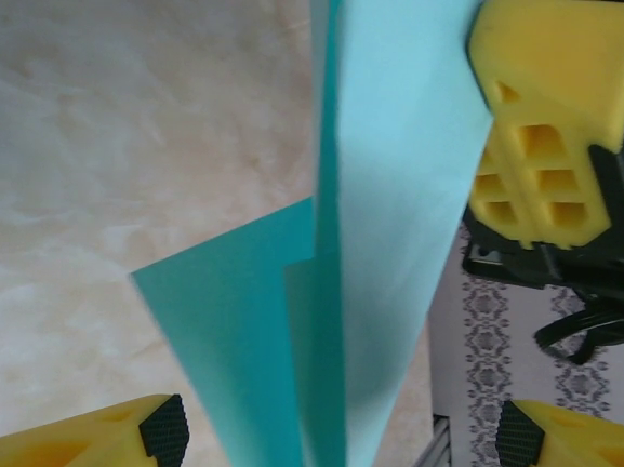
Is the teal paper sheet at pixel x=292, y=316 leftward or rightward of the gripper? left
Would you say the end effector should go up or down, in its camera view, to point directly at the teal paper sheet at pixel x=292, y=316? up
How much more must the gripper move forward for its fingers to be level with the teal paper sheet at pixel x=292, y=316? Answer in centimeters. 0.7
